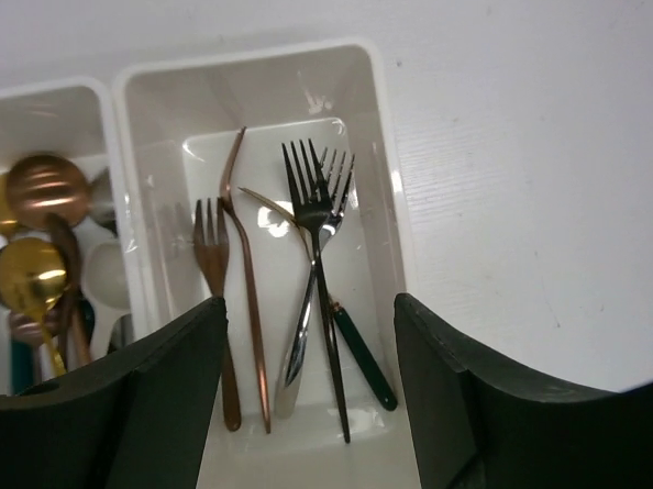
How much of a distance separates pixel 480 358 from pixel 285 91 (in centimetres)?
22.8

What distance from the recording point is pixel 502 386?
0.230ft

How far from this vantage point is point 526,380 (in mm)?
74

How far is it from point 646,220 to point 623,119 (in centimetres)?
8.2

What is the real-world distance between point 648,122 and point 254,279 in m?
0.331

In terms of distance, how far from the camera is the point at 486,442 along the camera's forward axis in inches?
2.50

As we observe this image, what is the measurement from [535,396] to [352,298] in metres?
0.257

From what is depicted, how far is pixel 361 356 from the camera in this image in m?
0.311

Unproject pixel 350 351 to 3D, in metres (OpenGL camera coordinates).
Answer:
(0.017, -0.078, -0.317)

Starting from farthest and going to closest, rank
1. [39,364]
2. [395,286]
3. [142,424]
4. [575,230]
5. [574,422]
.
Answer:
1. [575,230]
2. [39,364]
3. [395,286]
4. [142,424]
5. [574,422]

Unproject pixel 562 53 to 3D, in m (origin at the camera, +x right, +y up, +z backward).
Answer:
(0.184, 0.150, -0.338)

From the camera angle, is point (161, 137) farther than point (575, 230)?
No

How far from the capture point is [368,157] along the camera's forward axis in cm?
27.3

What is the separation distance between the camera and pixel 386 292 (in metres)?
0.293

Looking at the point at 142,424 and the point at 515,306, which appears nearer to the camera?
the point at 142,424

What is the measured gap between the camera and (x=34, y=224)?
0.278 metres

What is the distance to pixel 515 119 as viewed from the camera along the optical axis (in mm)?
333

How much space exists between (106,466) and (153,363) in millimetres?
23

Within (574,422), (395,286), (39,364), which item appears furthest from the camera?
(39,364)

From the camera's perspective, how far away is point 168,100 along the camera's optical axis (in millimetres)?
255

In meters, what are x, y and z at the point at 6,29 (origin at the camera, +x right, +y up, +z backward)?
(-0.231, 0.155, -0.310)

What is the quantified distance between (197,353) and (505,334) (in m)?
0.275

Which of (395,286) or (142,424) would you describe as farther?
(395,286)
